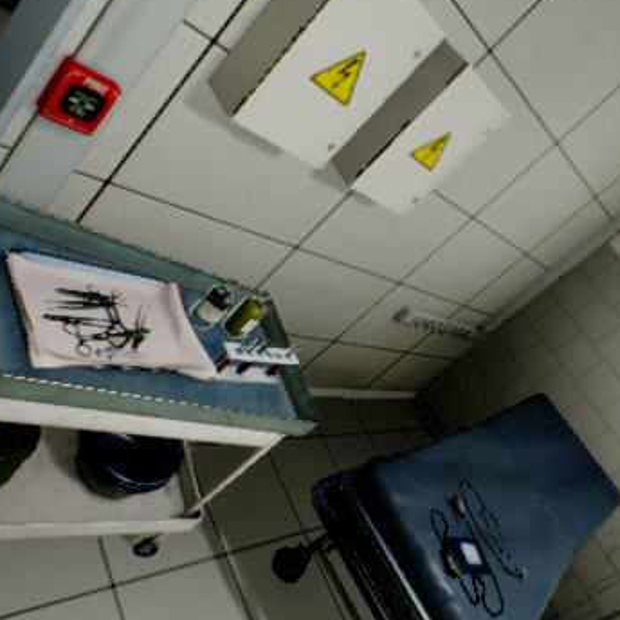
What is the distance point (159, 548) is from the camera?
2147 mm

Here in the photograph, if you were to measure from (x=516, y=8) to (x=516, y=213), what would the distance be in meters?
1.25

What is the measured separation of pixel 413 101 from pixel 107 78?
867 millimetres

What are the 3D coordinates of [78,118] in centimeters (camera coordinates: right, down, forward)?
(-53, -45, 141)

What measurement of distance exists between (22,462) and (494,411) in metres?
3.32

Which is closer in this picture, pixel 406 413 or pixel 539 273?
pixel 539 273

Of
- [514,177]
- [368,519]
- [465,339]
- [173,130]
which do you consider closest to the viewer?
[173,130]

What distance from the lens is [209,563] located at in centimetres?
225

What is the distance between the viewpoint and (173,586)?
82.0 inches

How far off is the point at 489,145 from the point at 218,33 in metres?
1.28

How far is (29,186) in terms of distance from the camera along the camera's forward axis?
5.07 feet

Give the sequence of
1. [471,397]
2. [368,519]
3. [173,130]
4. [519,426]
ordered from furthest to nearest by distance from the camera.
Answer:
[471,397] > [519,426] > [368,519] > [173,130]

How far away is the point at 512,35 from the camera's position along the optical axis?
6.11 feet

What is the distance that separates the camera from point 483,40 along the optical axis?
1828mm

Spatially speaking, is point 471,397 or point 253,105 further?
point 471,397

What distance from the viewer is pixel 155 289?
167 cm

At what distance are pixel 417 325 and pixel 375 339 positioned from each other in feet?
0.84

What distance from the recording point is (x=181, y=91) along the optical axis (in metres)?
1.53

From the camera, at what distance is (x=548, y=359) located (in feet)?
12.9

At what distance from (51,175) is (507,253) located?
8.00ft

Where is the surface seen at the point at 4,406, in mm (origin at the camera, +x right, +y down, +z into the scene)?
(-609, 196, 1216)

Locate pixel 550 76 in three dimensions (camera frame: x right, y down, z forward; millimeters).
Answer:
(912, -878, 2117)

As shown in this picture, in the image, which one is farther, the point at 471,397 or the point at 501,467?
the point at 471,397
